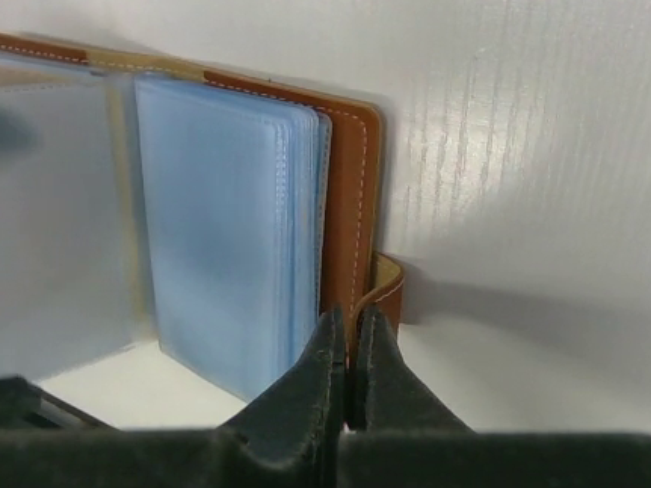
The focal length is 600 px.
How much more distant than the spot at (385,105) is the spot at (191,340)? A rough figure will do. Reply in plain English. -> Close to 2 in.
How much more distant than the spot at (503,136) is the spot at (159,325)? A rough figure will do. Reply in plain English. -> Close to 3 in.
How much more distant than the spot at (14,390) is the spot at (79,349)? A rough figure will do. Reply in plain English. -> Close to 2 in.
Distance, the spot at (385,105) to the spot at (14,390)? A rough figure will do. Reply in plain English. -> Looks like 4 in.
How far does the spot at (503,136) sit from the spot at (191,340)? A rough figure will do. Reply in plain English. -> About 5 in, straight-line.
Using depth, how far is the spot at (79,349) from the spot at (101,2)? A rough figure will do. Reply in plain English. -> The distance is about 4 in.
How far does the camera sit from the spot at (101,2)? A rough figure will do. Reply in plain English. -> Maybe 7 in.
